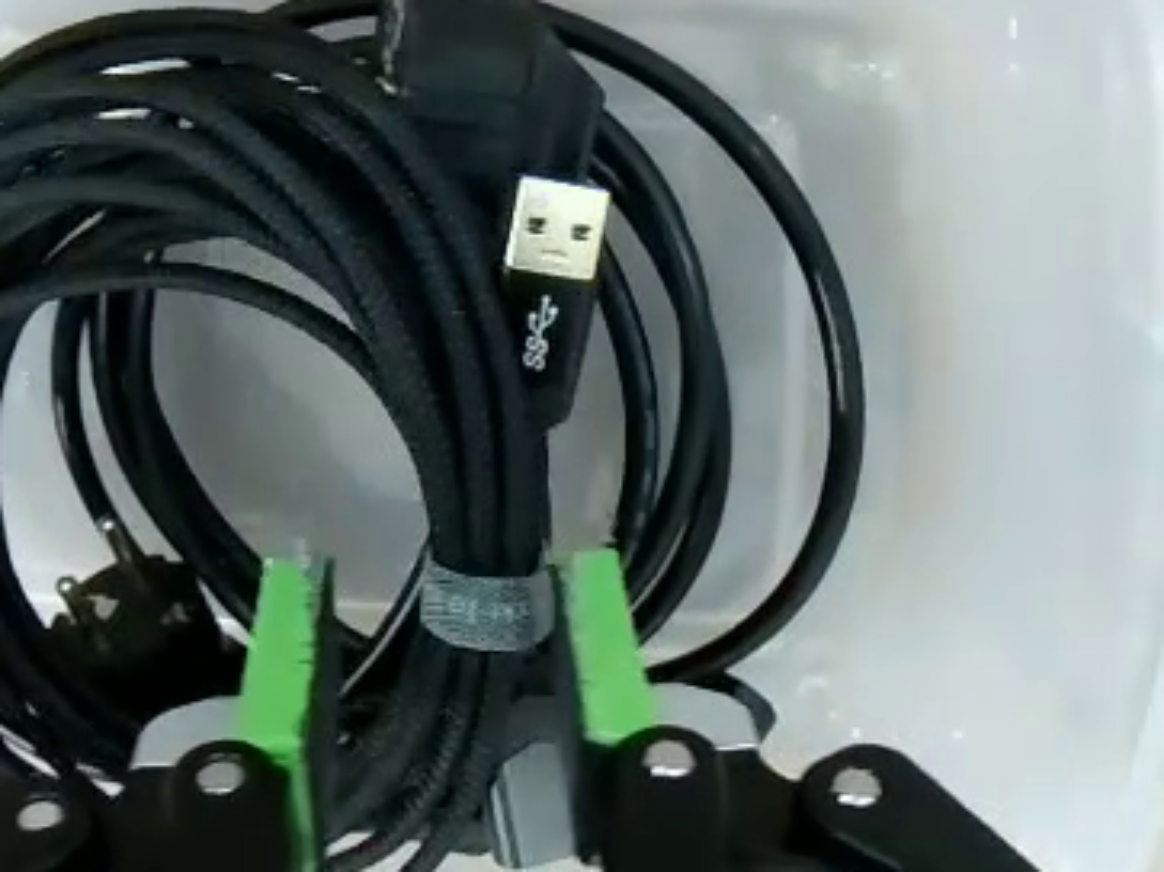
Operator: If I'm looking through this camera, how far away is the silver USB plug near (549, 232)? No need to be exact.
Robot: Approximately 17 cm.
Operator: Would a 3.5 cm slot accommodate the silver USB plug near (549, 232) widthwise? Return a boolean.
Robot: True
